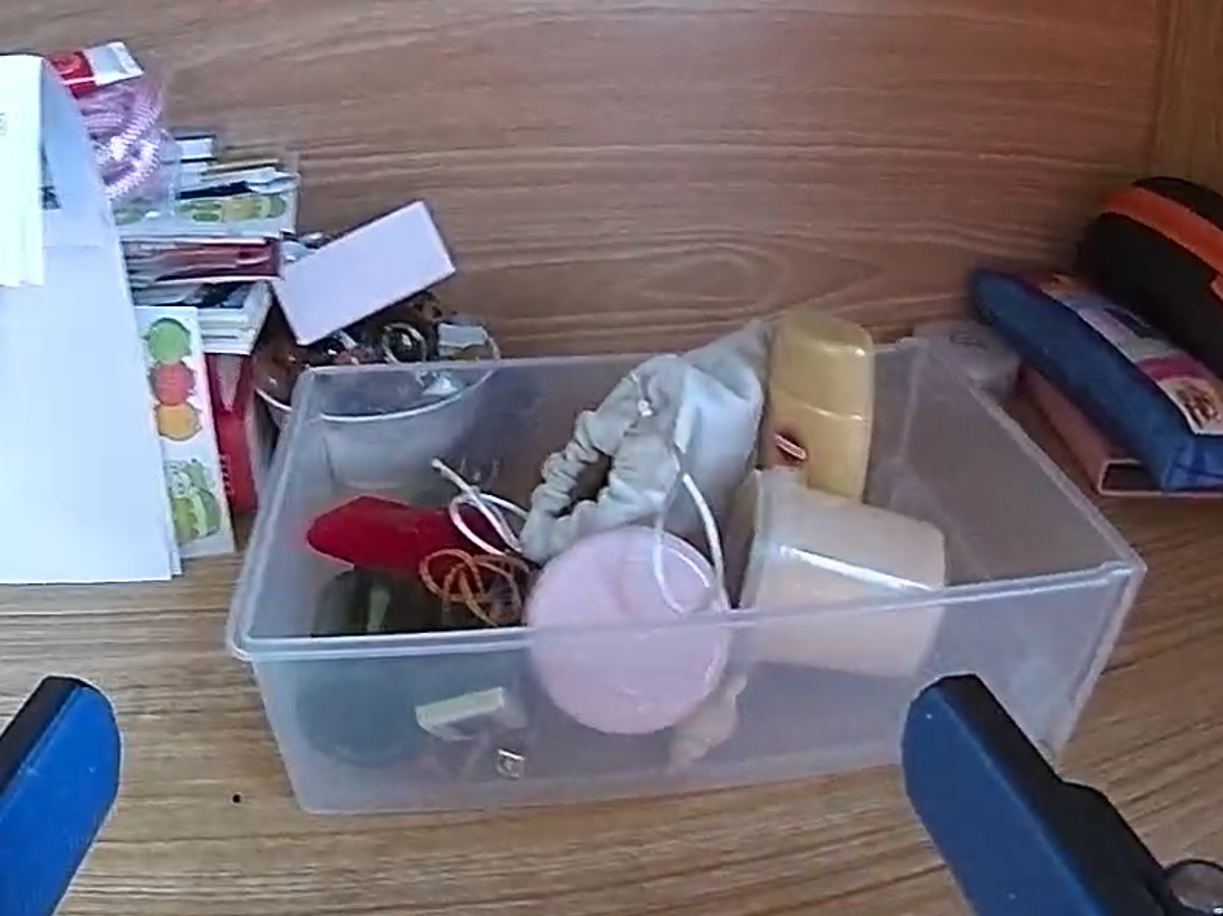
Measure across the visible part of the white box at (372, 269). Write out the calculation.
Physical span ~ 7.3 cm
Edges: (280, 314), (442, 237)
Apparent span = sqrt((442 - 280)**2 + (314 - 237)**2) = 179 px
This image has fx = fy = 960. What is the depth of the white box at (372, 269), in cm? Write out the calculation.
Distance from the camera = focal length * physical span / apparent span = 960 * 7.3 / 179 = 39.2 cm
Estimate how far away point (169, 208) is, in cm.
33.9
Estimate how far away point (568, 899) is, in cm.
23.6
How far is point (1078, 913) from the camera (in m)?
0.06
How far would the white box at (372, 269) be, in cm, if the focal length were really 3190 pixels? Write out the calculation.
Distance from the camera = focal length * physical span / apparent span = 3190 * 7.3 / 179 = 130.1 cm
